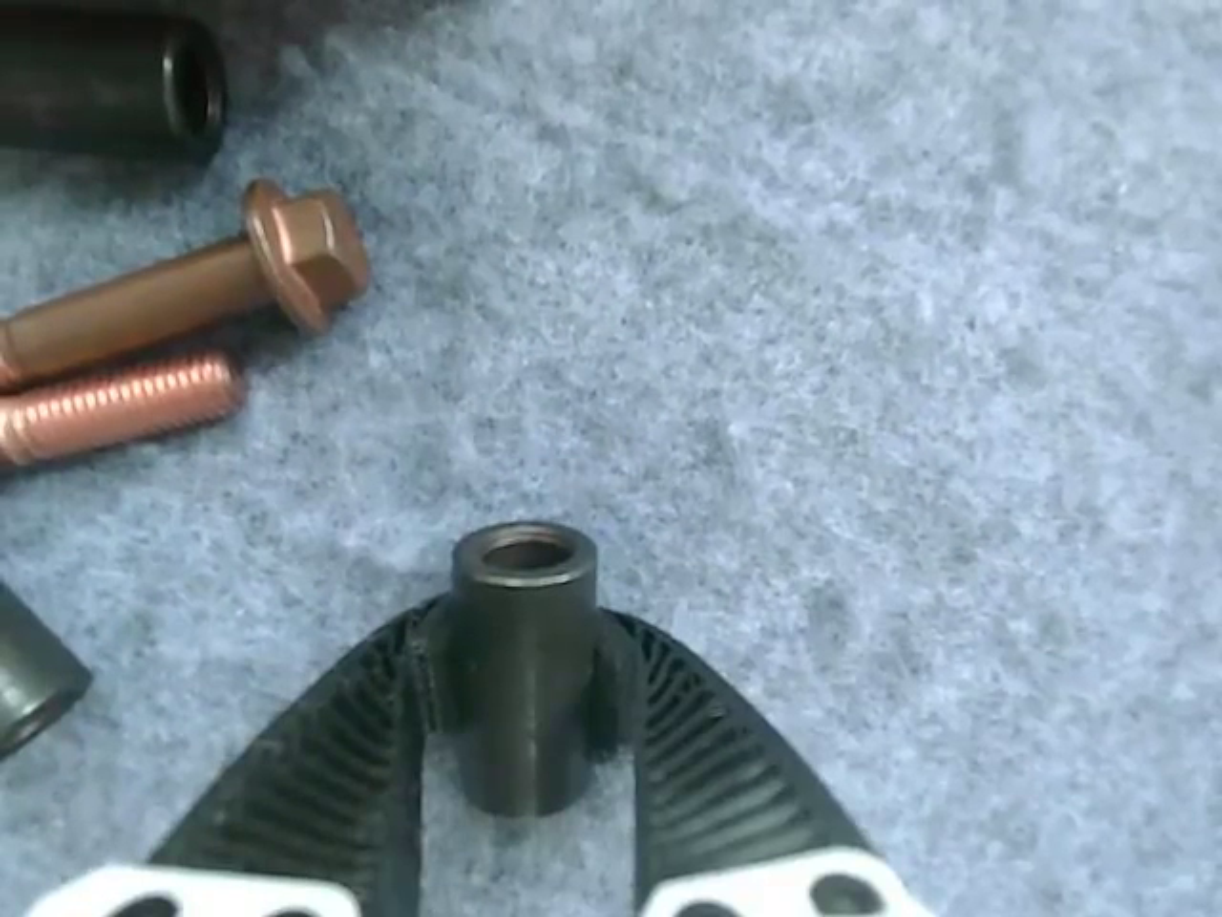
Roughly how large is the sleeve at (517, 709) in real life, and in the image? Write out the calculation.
Physical size ≈ 3.7 cm
Opposite edges: (517, 522), (517, 818)
Apparent size = 818 − 522 = 296 px
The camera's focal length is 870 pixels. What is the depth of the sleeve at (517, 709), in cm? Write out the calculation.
Depth = focal length × physical size ÷ apparent size = 870 × 3.7 ÷ 296 = 10.9 cm
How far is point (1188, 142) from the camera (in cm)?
13.8
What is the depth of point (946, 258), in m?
0.136
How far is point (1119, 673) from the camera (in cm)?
13.6
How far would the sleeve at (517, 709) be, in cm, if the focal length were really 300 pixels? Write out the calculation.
Depth = focal length × physical size ÷ apparent size = 300 × 3.7 ÷ 296 = 3.8 cm
